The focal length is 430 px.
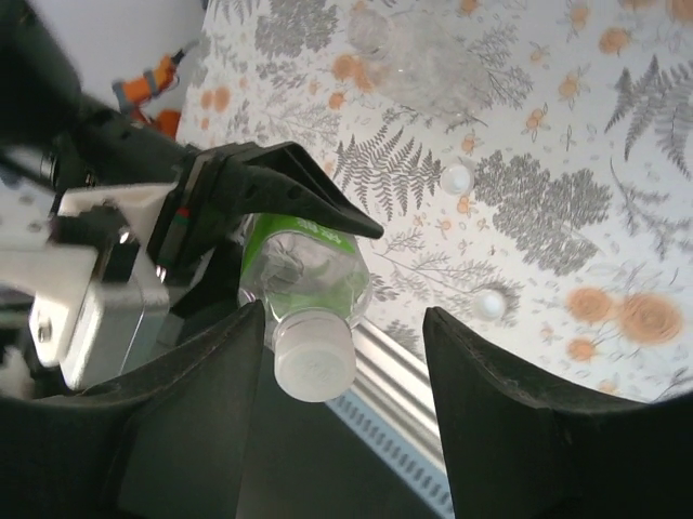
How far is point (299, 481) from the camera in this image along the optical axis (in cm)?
57.1

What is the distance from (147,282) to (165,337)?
67 millimetres

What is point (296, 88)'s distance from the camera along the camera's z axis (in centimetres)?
55.4

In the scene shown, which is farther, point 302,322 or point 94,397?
point 302,322

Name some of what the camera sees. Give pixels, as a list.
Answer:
- see-through bottle (310, 270)

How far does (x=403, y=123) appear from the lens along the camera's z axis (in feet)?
1.496

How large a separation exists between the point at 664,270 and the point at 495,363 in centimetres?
30.8

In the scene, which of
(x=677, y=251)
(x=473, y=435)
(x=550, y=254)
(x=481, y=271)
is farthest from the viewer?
(x=481, y=271)

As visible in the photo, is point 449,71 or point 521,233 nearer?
point 521,233

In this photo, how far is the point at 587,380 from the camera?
35.2 cm

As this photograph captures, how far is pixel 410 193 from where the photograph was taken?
1.484 ft

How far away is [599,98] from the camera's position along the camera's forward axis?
1.120 ft

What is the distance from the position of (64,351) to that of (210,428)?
0.274 feet

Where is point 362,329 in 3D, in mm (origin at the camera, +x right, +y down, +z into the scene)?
(16, 84, 499)

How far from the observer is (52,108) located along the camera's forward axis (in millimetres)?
175

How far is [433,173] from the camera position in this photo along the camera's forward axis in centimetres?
43.5

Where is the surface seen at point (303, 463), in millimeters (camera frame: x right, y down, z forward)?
(-60, 274, 564)

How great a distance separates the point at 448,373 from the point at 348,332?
6.7 centimetres
